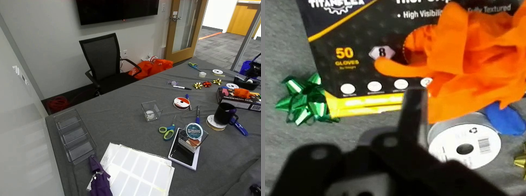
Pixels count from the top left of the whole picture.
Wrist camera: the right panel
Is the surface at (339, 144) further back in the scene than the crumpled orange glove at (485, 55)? Yes.
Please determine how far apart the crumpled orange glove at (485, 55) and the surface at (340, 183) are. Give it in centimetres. 16.6
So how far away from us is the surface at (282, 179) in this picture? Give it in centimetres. 10.5
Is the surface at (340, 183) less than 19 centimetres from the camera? Yes.
